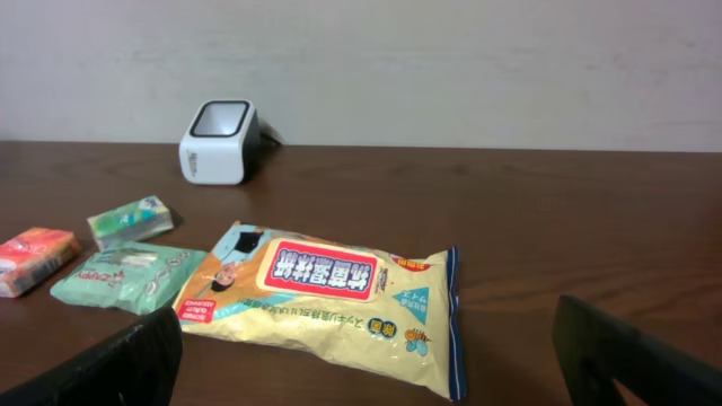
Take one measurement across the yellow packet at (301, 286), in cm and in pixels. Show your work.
Real span ≈ 20.0 cm
Opposite edges: (203, 261), (457, 326)
Span in pixels = √((457 - 203)² + (326 - 261)²) = 262 px
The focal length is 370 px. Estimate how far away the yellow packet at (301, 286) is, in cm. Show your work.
Distance = focal length · real span / span in pixels = 370 · 20.0 / 262 = 28.2 cm
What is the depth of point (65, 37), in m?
0.554
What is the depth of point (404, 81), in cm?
54.2
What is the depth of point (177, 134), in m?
0.623
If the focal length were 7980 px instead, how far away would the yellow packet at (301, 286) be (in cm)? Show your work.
Distance = focal length · real span / span in pixels = 7980 · 20.0 / 262 = 609.2 cm
